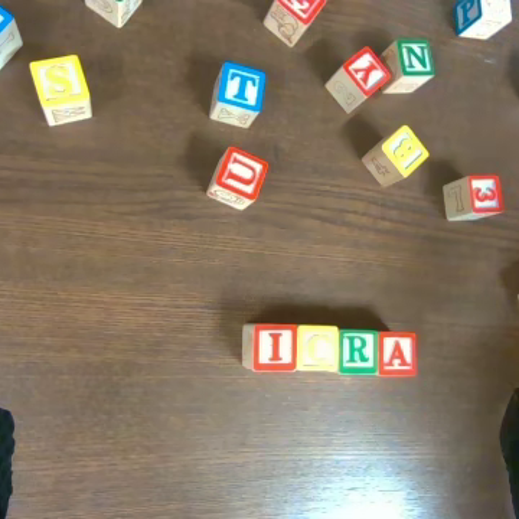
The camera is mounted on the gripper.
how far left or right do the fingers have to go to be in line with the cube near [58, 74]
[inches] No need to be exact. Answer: left 5 in
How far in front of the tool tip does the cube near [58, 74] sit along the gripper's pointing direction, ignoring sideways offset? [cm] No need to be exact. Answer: 24 cm
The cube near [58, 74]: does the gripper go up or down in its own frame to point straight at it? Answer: up
